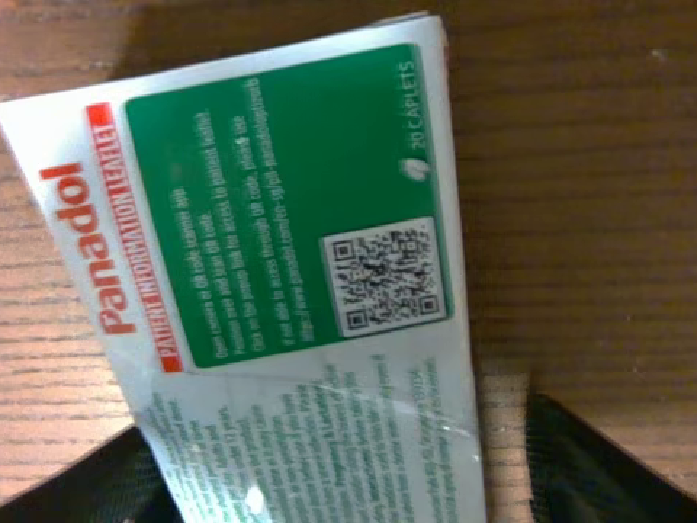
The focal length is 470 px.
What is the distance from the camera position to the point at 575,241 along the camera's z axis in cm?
8.3

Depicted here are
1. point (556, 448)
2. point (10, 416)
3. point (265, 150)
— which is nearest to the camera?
point (265, 150)

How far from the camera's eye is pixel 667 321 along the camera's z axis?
0.291ft

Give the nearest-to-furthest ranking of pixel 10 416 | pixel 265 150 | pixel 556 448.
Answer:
pixel 265 150
pixel 556 448
pixel 10 416

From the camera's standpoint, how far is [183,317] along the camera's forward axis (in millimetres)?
62

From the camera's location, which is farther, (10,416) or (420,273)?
(10,416)

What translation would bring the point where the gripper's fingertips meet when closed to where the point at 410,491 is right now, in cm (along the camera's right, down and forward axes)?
(0.7, 0.1, -2.2)

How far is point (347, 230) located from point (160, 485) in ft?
0.176

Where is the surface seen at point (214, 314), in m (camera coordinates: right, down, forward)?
(-0.017, 0.007, 0.061)

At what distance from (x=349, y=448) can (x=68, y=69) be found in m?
0.074

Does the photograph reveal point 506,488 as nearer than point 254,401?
No

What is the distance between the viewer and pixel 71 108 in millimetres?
54

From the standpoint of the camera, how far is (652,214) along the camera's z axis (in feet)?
0.267

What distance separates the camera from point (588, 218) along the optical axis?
0.082 meters

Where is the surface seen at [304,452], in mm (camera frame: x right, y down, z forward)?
(-6, 28, 69)

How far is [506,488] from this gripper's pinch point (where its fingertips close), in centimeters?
3.8

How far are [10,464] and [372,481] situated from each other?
0.086m

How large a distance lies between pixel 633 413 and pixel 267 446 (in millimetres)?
77

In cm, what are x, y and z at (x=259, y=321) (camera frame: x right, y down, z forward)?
(-1.2, 0.8, 6.2)

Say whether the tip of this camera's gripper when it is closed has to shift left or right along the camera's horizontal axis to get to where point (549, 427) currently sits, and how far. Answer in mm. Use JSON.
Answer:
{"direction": "right", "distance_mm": 33}

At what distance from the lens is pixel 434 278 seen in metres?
0.060

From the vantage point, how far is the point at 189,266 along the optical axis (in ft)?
0.194

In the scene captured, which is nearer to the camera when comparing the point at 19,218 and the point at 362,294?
the point at 362,294

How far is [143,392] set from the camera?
6.6 centimetres

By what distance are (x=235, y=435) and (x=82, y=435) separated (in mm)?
55

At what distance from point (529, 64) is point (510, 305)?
4.2cm
